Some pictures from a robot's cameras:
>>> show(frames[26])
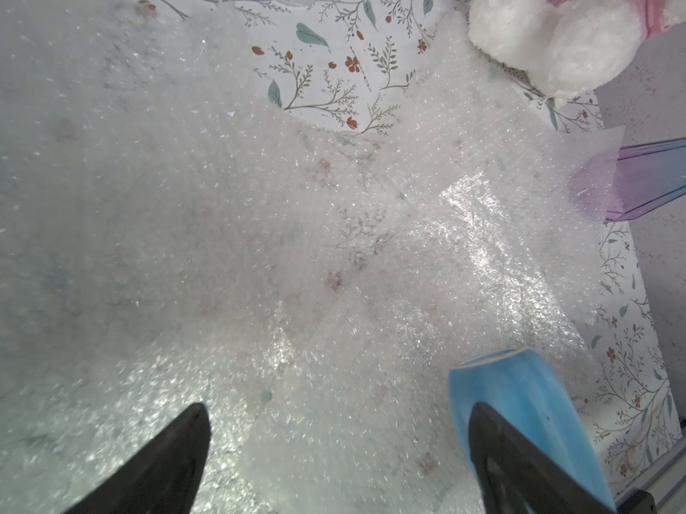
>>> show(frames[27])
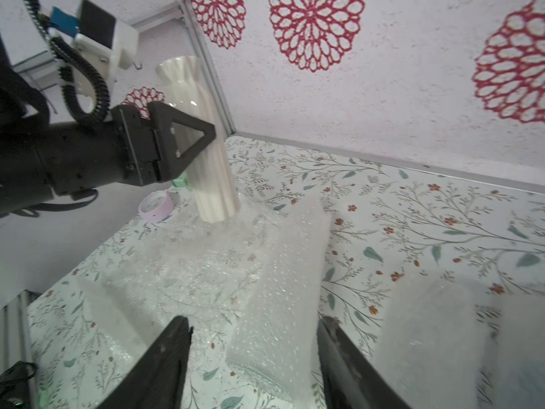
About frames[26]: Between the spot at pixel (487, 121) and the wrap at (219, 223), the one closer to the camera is the wrap at (219, 223).
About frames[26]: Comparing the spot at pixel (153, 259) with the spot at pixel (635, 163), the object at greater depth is the spot at pixel (635, 163).
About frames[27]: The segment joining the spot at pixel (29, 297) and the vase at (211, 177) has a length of 25.1 inches.
